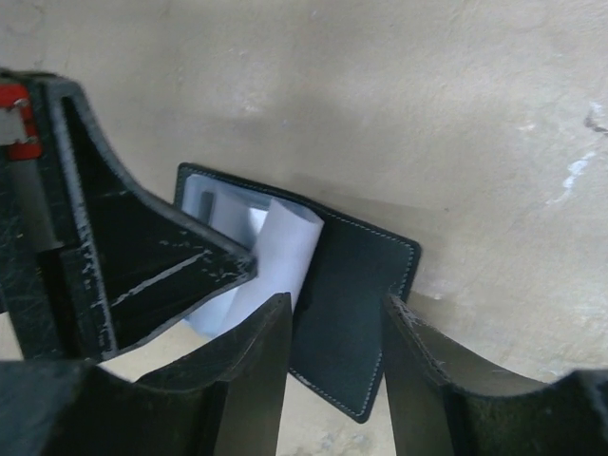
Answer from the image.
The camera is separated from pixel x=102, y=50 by 27.1 centimeters.
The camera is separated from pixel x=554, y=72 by 17.9 centimeters.
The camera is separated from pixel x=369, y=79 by 21.1 centimeters.
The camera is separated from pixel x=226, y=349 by 9.1 centimeters.
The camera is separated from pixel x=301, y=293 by 23.3 centimeters.
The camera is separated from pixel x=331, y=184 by 23.0 centimeters.
